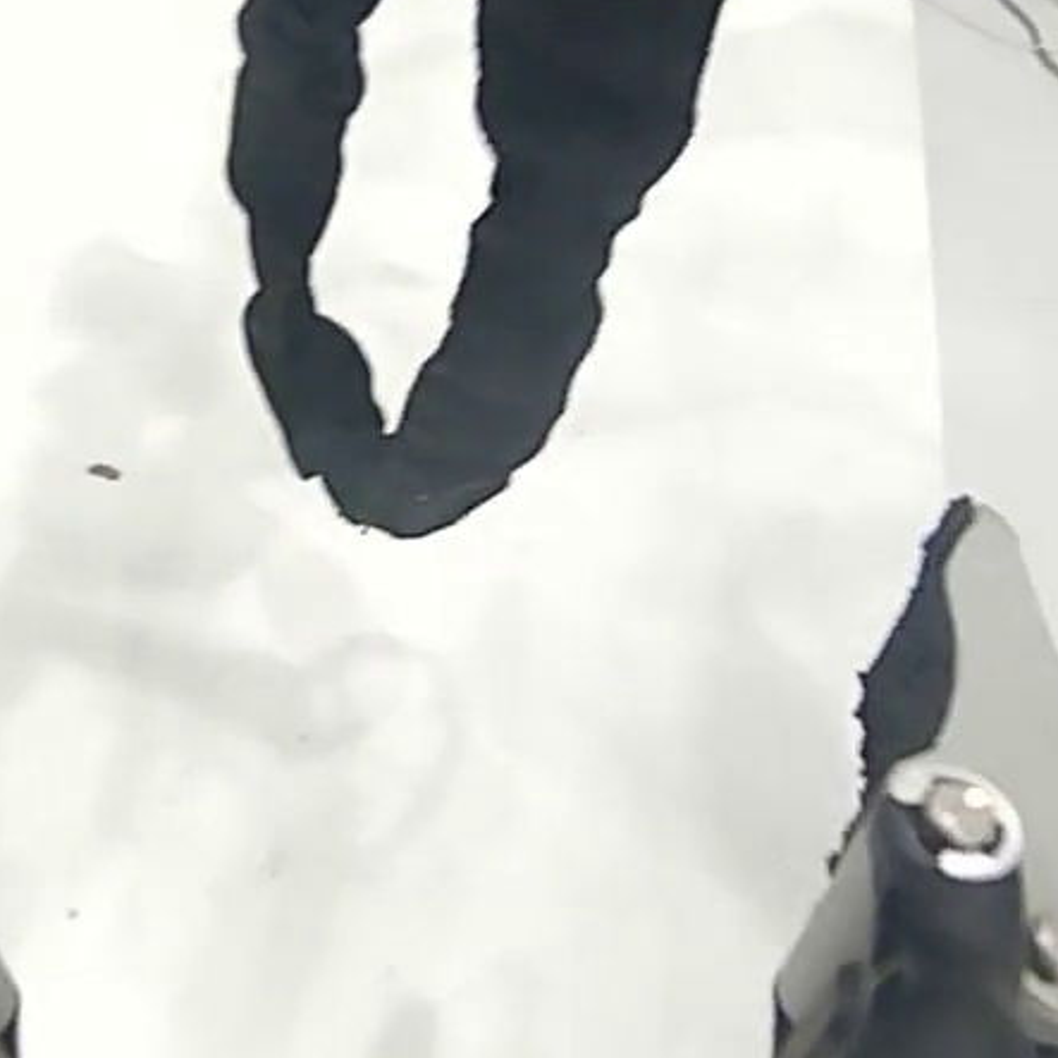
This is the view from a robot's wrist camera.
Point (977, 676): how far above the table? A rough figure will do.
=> 9in
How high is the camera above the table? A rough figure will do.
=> 12in
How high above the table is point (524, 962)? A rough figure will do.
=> 0in
